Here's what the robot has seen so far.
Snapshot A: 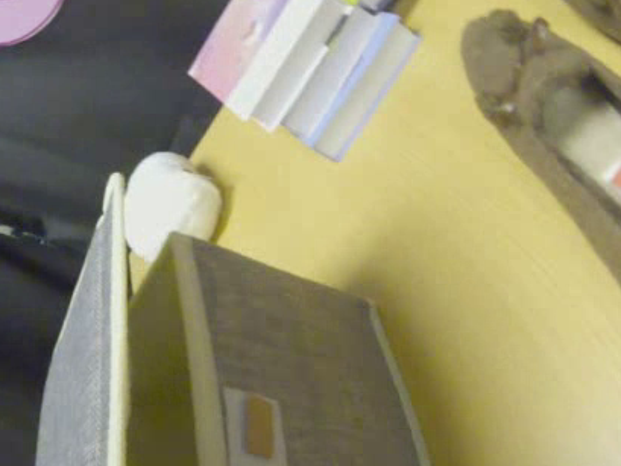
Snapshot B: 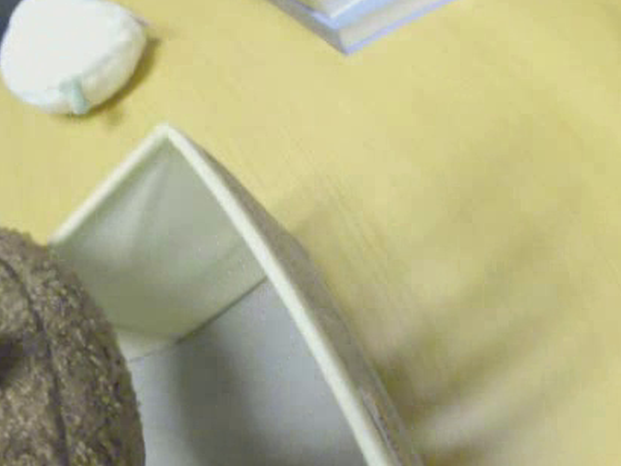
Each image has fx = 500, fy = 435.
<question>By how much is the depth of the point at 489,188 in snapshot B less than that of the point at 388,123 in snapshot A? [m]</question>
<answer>0.122 metres</answer>
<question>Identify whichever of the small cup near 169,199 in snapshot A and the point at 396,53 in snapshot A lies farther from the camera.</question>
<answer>The small cup near 169,199 in snapshot A</answer>
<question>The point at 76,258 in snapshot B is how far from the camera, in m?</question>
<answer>0.189 metres</answer>
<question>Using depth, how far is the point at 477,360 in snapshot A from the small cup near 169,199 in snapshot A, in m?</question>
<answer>0.404 metres</answer>
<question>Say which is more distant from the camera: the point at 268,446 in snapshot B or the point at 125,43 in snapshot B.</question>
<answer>The point at 125,43 in snapshot B</answer>
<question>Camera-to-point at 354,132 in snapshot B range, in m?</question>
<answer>0.346 metres</answer>
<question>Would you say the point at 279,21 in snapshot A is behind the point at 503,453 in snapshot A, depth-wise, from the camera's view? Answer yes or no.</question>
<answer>Yes</answer>
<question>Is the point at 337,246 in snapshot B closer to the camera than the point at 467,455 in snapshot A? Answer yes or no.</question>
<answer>No</answer>
